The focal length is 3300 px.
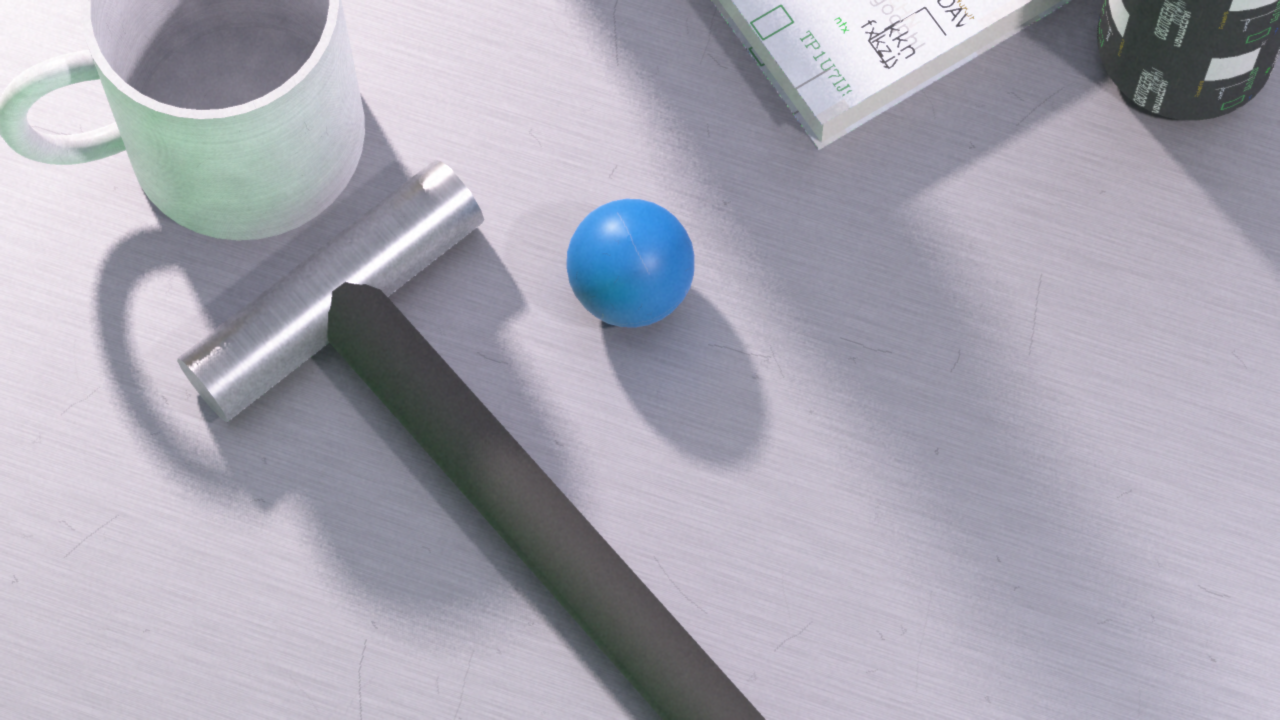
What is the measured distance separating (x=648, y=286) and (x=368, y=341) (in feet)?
0.308

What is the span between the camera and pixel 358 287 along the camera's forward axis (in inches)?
43.02

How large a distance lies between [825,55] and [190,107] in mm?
219

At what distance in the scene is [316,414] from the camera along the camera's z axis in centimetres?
110.3

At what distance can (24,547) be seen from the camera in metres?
1.087

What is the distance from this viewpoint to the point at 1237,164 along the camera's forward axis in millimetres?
1133

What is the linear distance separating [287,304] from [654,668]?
0.567 feet

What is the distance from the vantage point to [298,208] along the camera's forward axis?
111.4 cm

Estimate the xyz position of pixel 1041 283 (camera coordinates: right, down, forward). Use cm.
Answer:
(13.6, -2.6, 111.8)

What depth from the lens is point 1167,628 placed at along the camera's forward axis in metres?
1.075

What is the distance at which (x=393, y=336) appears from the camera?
108.5 cm

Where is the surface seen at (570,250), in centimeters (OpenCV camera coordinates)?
(-2.3, -3.6, 109.2)

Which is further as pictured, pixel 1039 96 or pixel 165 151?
pixel 1039 96

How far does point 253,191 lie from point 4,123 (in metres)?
0.083

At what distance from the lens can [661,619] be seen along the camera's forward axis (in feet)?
3.454

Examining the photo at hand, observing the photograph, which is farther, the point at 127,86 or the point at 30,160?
the point at 30,160
